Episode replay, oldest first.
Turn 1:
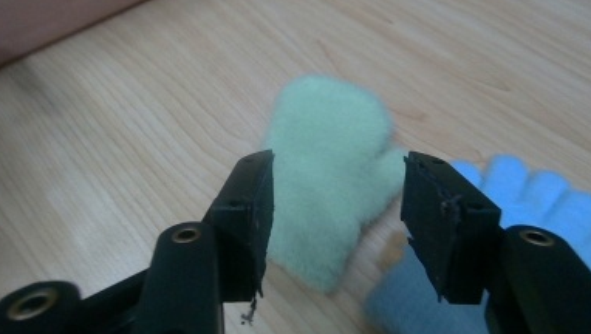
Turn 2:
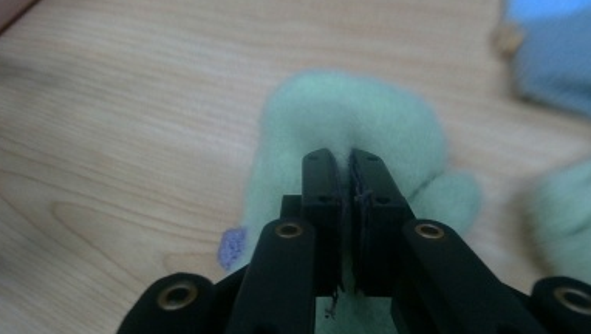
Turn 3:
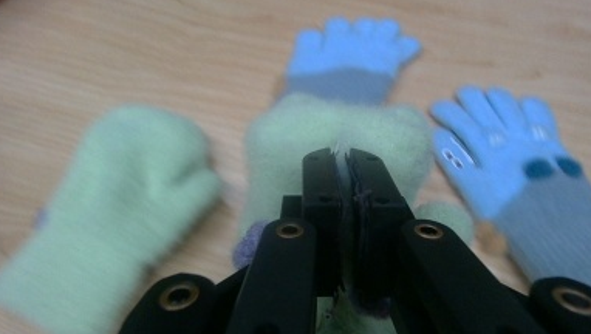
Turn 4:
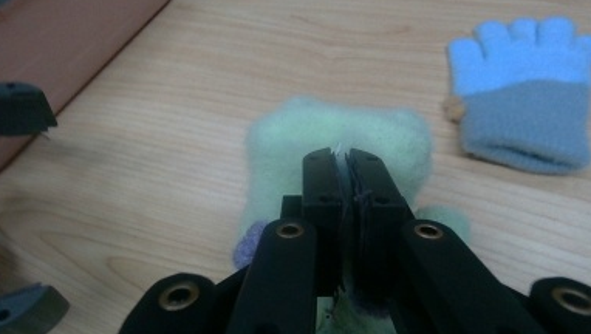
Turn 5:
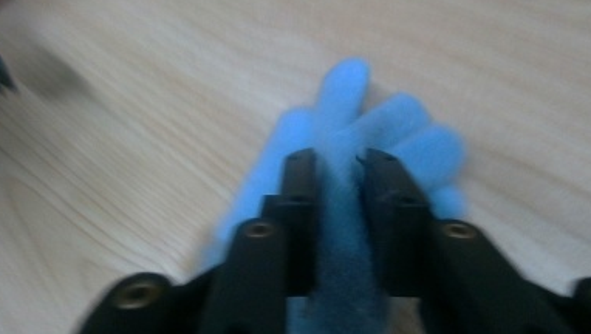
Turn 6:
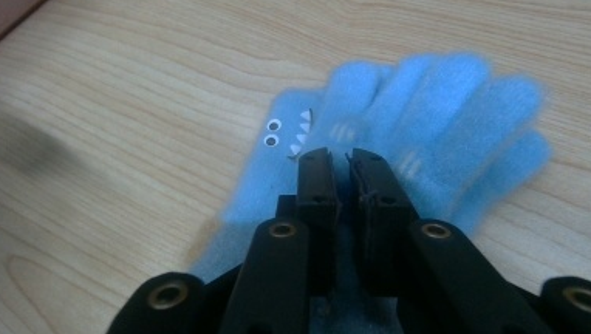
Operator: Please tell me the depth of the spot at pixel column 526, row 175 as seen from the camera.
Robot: Around 99 millimetres
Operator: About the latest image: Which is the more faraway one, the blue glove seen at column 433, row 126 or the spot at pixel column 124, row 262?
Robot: The spot at pixel column 124, row 262
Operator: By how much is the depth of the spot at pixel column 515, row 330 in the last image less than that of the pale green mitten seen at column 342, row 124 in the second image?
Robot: 51 millimetres
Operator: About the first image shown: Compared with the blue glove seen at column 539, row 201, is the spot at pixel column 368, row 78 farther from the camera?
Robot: Yes
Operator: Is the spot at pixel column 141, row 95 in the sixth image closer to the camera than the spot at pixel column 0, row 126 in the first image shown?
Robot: Yes
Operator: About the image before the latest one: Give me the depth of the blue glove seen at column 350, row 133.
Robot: Around 106 millimetres
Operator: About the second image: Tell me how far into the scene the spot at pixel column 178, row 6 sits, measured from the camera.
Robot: Around 197 millimetres
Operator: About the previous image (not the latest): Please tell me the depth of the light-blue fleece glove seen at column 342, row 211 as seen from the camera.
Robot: Around 93 millimetres
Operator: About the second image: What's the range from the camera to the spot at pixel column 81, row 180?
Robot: Around 149 millimetres
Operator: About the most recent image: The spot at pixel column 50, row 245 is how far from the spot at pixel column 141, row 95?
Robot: Around 75 millimetres
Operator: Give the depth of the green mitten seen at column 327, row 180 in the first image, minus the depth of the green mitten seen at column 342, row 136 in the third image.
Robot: 69 millimetres
